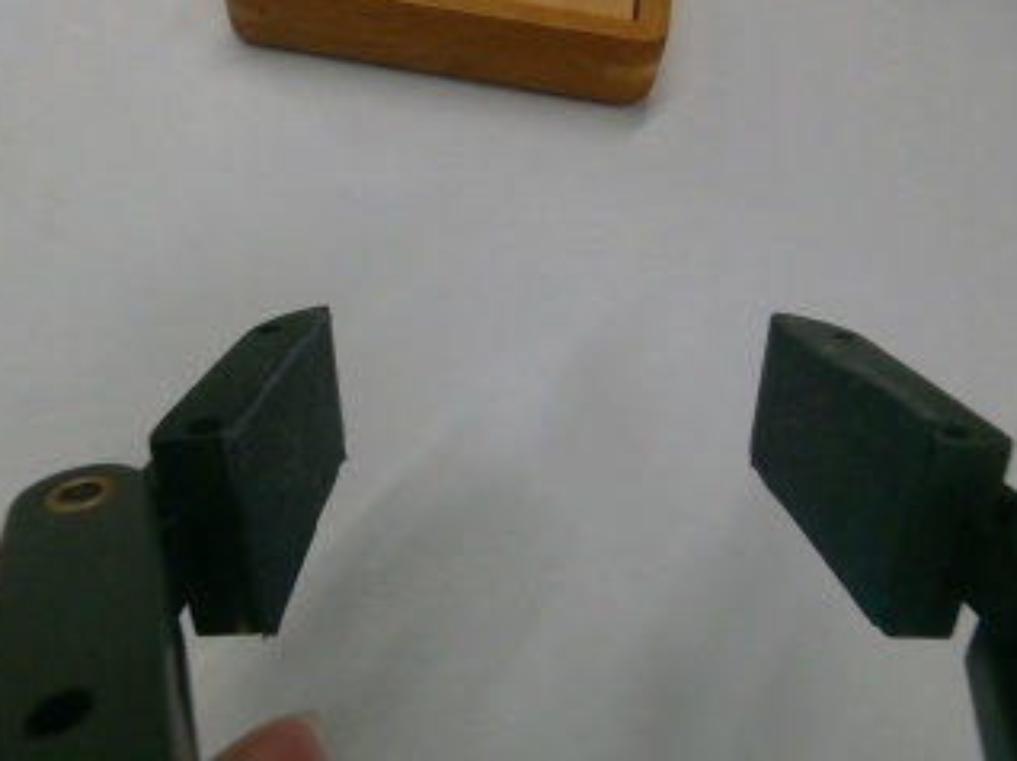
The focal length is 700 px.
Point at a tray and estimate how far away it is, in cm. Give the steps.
Location: (465, 43)
Edges: (286, 49), (663, 49)
Apparent size = 663 − 286 = 377 px
True size ≈ 10.4 cm
Depth = focal length × true size / apparent size = 700 × 10.4 / 377 = 19.3 cm
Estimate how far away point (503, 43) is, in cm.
18.1
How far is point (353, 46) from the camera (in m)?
0.189
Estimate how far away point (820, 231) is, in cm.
17.7
